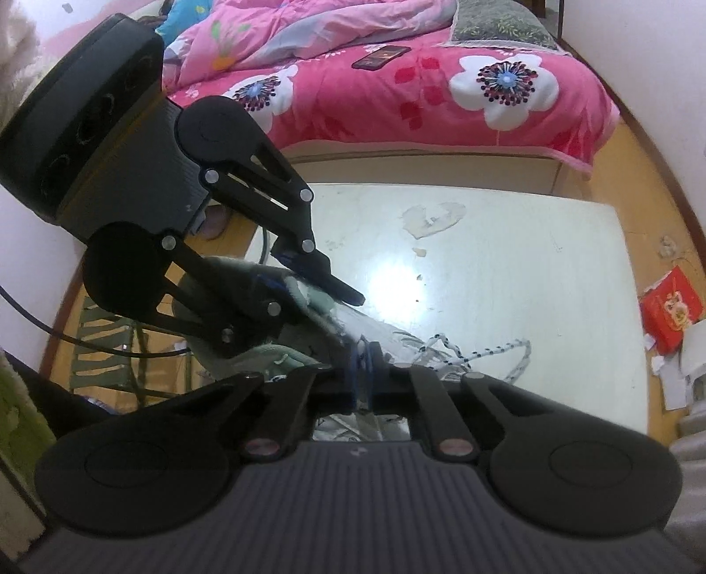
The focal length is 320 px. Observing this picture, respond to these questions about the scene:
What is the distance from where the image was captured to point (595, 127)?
53.9 cm

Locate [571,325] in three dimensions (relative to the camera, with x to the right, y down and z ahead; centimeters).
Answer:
(18.0, 4.0, 23.4)

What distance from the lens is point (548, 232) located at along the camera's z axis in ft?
0.929

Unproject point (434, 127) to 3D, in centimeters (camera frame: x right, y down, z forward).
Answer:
(17.8, -34.0, 68.5)

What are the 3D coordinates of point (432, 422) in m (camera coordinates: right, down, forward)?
(0.017, 0.032, 0.068)

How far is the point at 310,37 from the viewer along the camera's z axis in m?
0.736

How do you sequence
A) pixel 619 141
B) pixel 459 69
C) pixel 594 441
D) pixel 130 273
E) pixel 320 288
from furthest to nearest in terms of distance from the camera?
pixel 619 141
pixel 459 69
pixel 320 288
pixel 130 273
pixel 594 441

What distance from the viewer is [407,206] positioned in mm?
330

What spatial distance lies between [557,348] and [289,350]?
0.207 meters

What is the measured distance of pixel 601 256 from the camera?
25.7 cm

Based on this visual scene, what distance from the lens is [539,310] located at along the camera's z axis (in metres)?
0.248

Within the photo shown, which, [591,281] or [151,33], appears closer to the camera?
[151,33]

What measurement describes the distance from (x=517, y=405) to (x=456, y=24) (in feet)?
3.298

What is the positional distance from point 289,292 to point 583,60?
2398 millimetres

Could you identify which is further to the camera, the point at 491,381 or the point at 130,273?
the point at 130,273

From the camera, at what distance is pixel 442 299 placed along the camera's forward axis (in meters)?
0.272

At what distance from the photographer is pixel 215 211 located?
1.210 m

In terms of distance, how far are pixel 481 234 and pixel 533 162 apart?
25.16 inches

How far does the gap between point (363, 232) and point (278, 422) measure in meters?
0.267

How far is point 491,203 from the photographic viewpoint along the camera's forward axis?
31.3cm

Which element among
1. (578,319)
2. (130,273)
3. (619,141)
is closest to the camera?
(130,273)

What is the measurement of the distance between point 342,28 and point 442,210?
746 millimetres

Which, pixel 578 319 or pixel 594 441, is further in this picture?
pixel 578 319
